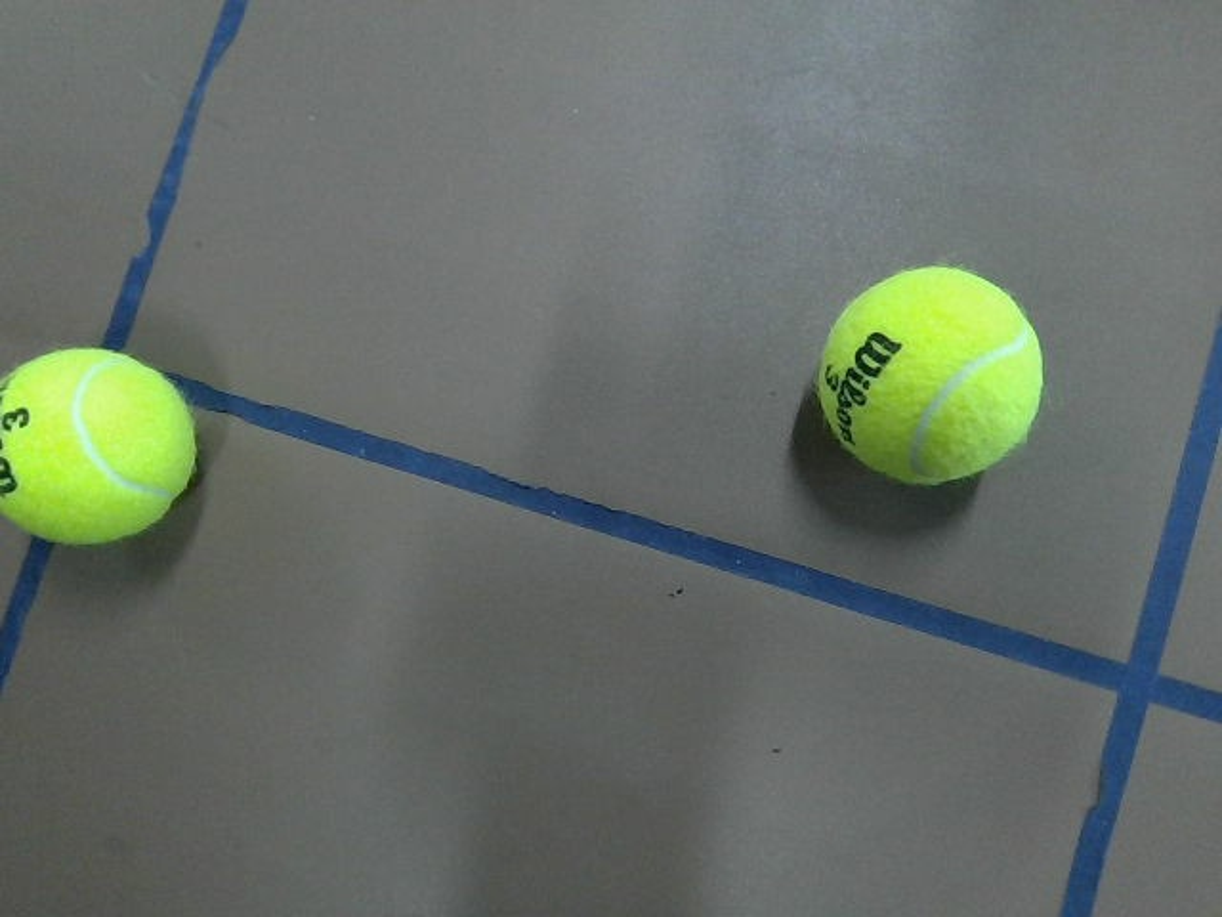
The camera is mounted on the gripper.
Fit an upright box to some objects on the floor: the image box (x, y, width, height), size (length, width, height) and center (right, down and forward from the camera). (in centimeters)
1. yellow tennis ball: [815, 267, 228, 218], [6.3, 6.0, 6.5], [9.9, -2.3, 28.6] cm

